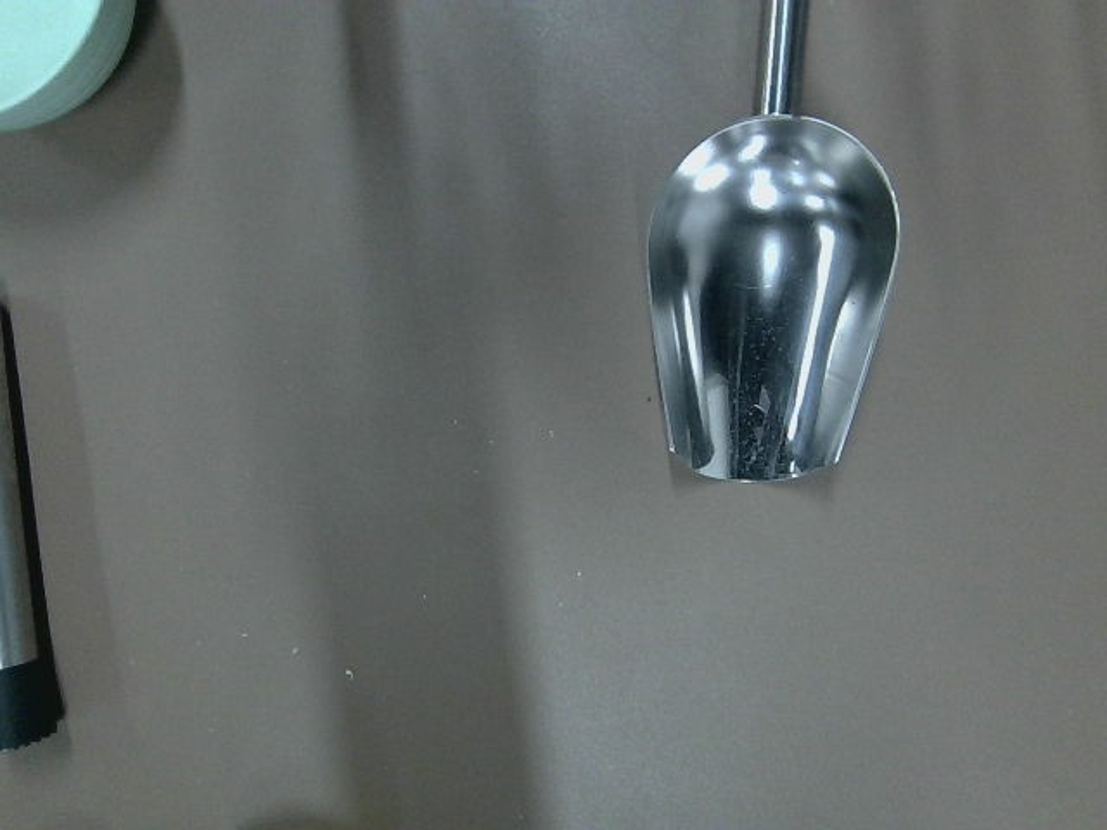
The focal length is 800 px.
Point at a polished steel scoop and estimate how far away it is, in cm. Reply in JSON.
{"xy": [775, 320], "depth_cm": 31.9}
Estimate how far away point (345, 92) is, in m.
0.36
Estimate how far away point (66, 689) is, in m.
0.37
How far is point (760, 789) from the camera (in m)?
0.35
